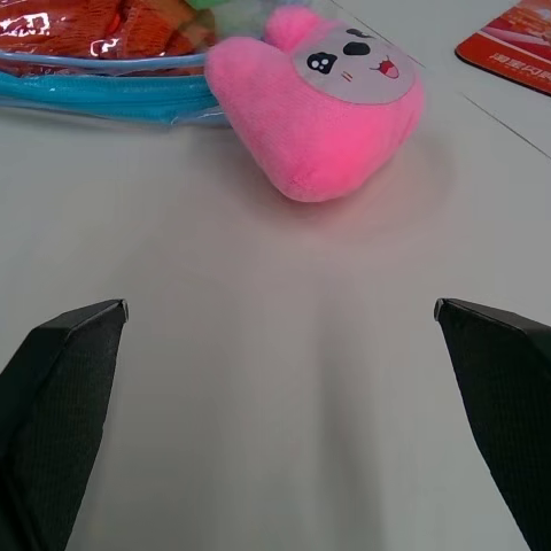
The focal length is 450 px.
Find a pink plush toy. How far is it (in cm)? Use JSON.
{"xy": [321, 98], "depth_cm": 18.7}
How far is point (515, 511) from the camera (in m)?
0.07
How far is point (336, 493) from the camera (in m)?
0.14
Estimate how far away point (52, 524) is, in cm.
6.4
